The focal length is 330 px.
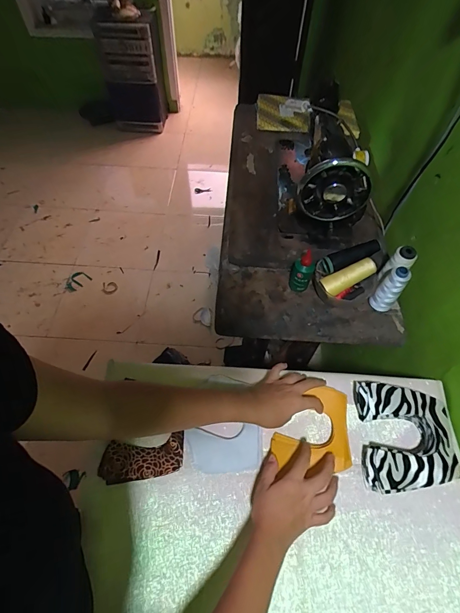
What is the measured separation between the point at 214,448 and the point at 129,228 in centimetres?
155.2

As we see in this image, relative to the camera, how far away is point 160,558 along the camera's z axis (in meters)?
0.48

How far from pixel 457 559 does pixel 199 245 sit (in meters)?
1.59

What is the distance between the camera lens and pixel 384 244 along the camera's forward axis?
84.9cm

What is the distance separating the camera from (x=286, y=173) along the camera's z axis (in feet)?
2.93

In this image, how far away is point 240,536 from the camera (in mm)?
489

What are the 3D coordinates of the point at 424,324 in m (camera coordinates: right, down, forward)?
(0.402, 0.038, 0.689)

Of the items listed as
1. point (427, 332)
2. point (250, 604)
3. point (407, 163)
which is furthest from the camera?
point (407, 163)

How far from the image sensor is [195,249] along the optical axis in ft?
5.90

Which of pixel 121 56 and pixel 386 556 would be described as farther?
pixel 121 56

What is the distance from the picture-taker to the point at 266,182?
2.946 ft

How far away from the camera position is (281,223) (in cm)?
81.1

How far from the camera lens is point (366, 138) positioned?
1.09 m

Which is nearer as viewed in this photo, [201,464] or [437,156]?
[201,464]

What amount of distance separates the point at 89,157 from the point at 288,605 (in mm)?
2444

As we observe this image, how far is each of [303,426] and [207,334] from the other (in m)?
0.97

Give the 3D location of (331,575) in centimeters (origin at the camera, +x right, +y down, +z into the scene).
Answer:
(14.1, 37.5, 46.5)

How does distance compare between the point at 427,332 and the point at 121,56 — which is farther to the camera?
the point at 121,56

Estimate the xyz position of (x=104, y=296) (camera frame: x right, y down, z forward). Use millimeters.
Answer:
(-614, -50, 1639)

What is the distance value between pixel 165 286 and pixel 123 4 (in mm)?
1776

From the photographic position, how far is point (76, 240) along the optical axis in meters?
1.77

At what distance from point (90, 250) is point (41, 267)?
266 mm

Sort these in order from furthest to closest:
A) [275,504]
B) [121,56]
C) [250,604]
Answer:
[121,56]
[275,504]
[250,604]
